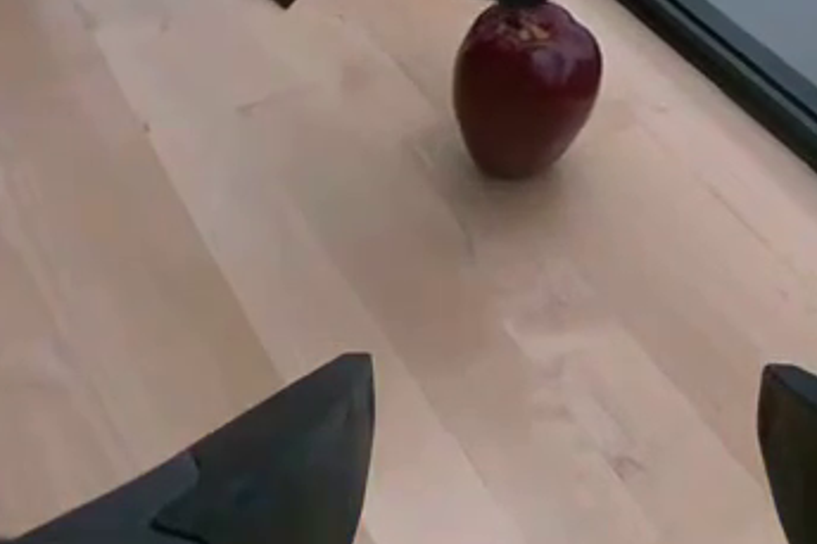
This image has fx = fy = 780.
**Question:** What forward advance puts the fingertips level with the dark red apple near column 528, row 60?
[A] 52 cm
[B] 25 cm
**Answer:** [B]

**Question:** According to the camera on the gripper, do we move up or down to point at the dark red apple near column 528, row 60?
[A] down
[B] up
**Answer:** [B]

